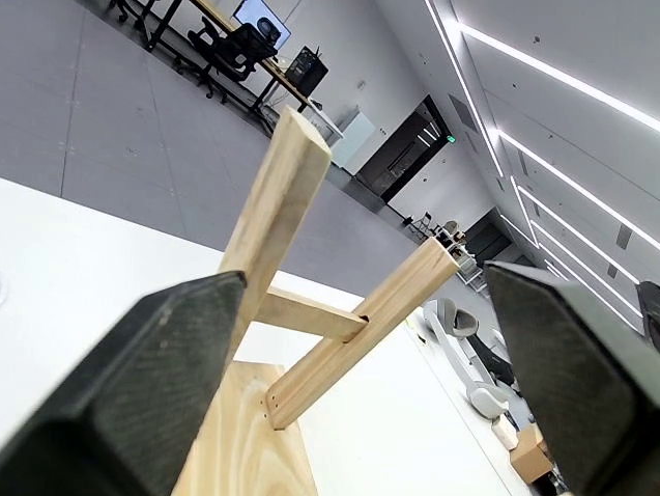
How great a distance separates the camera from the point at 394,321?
0.243 metres

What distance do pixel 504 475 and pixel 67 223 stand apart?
2.527ft

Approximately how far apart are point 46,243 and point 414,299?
301 millimetres

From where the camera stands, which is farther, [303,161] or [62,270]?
[62,270]

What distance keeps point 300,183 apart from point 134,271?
0.832 feet

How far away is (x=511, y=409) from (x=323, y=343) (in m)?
0.770

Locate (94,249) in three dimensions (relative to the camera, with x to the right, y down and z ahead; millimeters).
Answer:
(-211, 2, 297)

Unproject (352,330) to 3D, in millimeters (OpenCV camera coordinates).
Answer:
(19, 66, 246)

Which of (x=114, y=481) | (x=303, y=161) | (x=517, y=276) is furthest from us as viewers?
(x=303, y=161)

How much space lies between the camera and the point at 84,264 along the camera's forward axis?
0.280m

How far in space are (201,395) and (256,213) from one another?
0.086 meters

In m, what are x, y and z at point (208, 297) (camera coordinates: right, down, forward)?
(-0.029, 0.012, 0.076)

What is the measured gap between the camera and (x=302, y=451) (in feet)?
0.870

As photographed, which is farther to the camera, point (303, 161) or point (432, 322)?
point (432, 322)

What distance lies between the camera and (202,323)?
2.87 inches

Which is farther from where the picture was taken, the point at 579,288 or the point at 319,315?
the point at 319,315

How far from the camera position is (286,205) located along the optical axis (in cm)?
13.3

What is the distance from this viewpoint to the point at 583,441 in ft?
0.169

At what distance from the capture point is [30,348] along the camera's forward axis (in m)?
0.213

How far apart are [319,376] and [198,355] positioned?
203 mm

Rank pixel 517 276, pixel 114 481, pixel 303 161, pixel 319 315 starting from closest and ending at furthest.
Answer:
pixel 114 481
pixel 517 276
pixel 303 161
pixel 319 315

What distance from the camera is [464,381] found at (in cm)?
72.0

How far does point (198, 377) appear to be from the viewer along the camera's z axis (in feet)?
0.232
